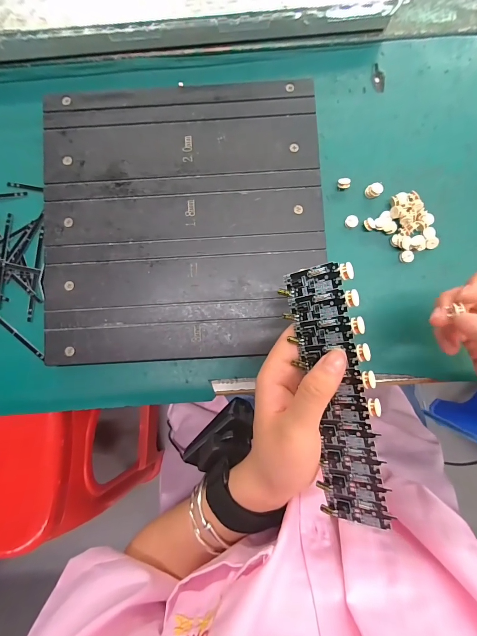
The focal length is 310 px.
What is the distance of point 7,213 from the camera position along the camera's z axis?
0.266 m

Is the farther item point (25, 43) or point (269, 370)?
point (25, 43)

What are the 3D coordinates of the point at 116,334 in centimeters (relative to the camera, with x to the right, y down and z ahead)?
(-9.8, 1.3, 24.5)

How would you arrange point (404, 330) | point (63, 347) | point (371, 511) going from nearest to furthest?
point (371, 511) → point (63, 347) → point (404, 330)

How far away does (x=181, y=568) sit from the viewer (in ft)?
0.808

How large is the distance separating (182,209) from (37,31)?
0.592 ft

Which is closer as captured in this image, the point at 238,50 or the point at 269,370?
the point at 269,370

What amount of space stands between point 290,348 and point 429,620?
16.6 cm

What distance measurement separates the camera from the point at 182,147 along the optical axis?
25.6 centimetres

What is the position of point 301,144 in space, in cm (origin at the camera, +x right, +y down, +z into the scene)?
(5.2, -14.4, 25.6)

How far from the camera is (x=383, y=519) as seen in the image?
0.580ft

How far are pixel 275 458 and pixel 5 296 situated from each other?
25.5 centimetres

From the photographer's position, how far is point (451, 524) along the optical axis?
0.699 feet

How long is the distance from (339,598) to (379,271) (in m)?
0.229

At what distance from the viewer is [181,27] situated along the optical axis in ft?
0.816

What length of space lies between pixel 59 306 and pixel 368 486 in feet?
0.826

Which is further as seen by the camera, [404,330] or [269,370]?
[404,330]

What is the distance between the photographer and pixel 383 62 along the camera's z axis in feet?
0.900

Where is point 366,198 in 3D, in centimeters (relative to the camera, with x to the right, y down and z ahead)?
(11.1, -10.3, 26.6)

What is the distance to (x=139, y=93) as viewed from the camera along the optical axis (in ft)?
0.867

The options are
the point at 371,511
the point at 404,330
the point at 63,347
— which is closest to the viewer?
the point at 371,511

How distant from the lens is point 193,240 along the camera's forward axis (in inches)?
9.86

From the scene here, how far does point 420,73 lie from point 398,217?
0.136m
